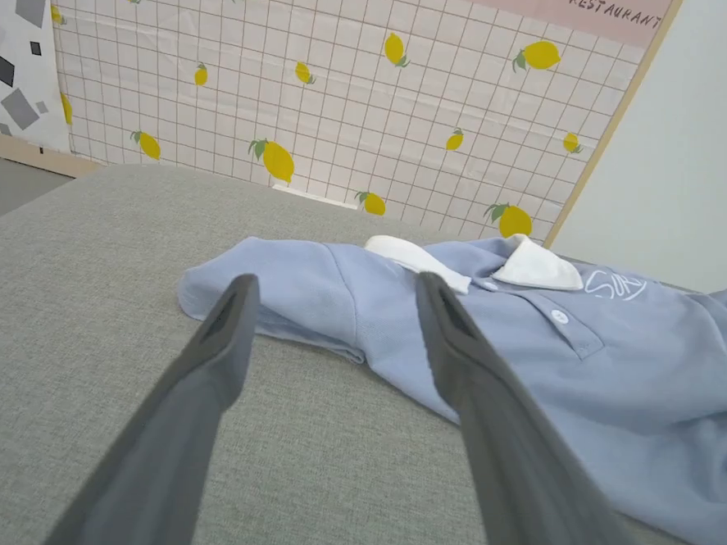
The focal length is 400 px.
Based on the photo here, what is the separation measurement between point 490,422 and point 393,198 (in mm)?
955

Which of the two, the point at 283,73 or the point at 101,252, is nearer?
the point at 101,252

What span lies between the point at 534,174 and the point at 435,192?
0.719 feet

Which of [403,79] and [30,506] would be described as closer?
[30,506]

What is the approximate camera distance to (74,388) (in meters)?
0.209

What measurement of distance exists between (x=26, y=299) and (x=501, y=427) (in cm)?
31.1

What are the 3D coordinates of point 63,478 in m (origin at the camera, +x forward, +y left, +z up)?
(0.174, 0.142, -0.098)

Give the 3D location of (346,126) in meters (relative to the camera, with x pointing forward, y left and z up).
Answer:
(0.911, 0.041, 0.339)

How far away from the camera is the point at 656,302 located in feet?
1.125

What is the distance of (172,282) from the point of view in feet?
0.960

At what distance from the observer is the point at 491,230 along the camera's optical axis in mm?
1004

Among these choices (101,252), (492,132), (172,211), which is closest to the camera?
(101,252)

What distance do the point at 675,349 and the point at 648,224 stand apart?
1055 mm

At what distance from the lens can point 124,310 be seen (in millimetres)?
260

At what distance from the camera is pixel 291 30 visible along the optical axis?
80.9 centimetres

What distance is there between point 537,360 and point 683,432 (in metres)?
0.105

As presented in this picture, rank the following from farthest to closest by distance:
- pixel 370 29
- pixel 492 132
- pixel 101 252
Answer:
1. pixel 492 132
2. pixel 370 29
3. pixel 101 252

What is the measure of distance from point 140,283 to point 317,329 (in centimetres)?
14.3

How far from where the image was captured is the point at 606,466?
0.835 ft

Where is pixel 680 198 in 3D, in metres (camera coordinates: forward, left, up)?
(1.121, -0.842, 0.198)

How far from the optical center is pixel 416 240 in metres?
0.448

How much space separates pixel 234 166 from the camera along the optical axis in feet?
3.250

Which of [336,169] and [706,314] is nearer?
[706,314]
